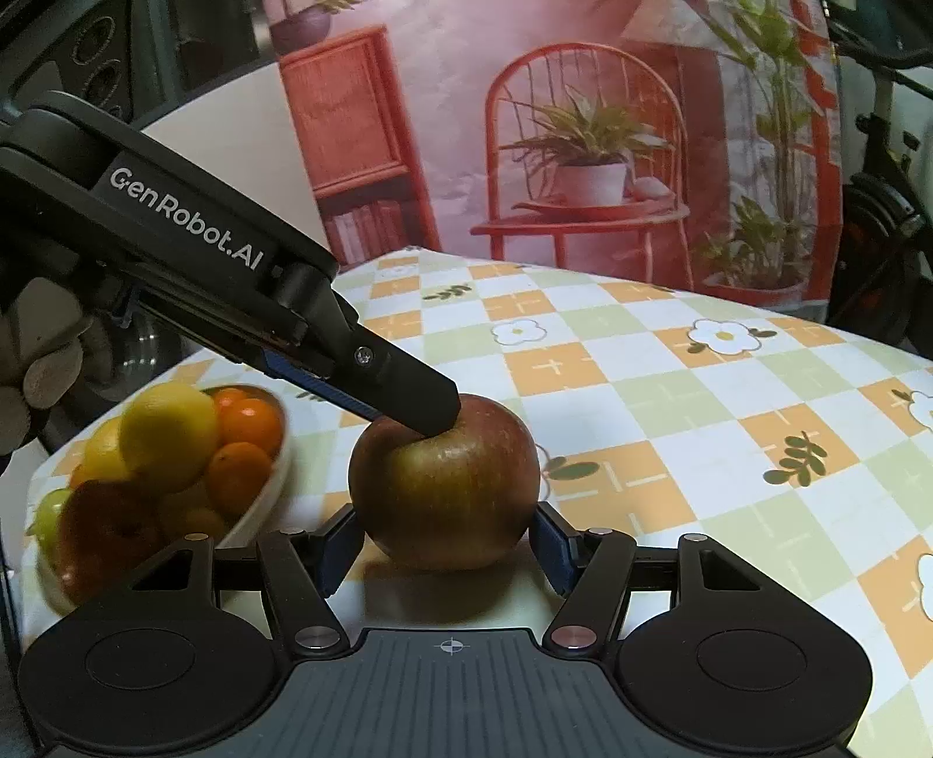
Is the dark red apple at pixel [452, 501]'s width under 1 inch? (yes/no) No
Camera-to-dark red apple at pixel [452, 501] range? Tell me briefly. Approximately 4 inches.
Camera-to-lemon at pixel [169, 424] range? Answer in a sentence. It's about 7 inches away.
